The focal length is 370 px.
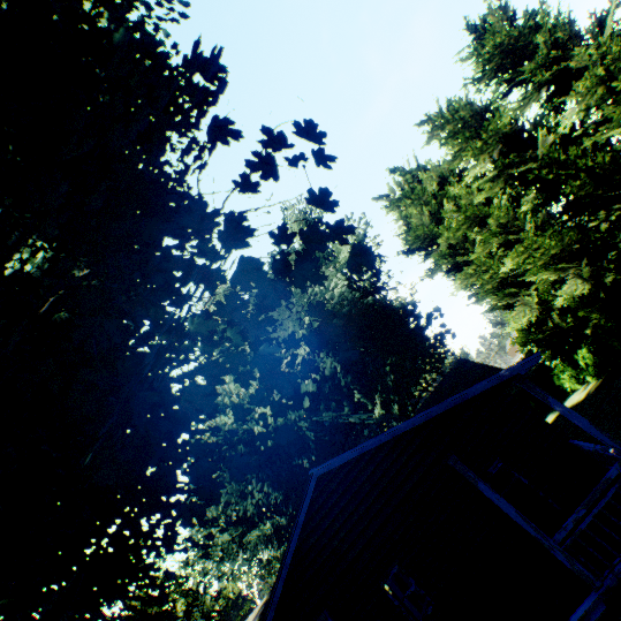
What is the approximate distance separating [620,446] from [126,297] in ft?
32.2

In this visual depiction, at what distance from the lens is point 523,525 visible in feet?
26.4

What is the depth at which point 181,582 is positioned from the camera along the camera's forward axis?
4185 cm

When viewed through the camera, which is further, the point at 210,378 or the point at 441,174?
the point at 441,174

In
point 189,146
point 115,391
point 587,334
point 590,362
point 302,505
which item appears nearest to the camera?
point 189,146

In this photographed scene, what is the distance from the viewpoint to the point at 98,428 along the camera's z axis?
6.85m

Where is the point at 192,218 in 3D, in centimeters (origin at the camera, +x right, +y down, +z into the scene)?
(-147, -115, 459)

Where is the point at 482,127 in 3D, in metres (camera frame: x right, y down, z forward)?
(7.98, -8.53, 17.28)

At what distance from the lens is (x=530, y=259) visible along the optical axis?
62.1 ft

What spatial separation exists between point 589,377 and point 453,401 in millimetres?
18371

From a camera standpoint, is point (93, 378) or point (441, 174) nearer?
point (93, 378)

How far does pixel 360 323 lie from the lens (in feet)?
75.5

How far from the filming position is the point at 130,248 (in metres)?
4.57

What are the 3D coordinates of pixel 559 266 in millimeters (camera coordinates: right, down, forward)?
(12720, -2237, 19066)

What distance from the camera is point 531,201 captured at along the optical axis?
1663 cm

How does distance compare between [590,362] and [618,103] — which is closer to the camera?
[618,103]

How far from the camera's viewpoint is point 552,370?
25571 mm

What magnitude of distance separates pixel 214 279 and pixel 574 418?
834cm

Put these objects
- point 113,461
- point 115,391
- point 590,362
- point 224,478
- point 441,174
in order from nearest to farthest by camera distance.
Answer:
point 113,461
point 115,391
point 590,362
point 224,478
point 441,174

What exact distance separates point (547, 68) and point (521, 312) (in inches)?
577

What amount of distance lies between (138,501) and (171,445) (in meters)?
1.20

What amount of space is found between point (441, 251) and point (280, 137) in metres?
23.1

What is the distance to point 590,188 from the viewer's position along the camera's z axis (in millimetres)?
14227
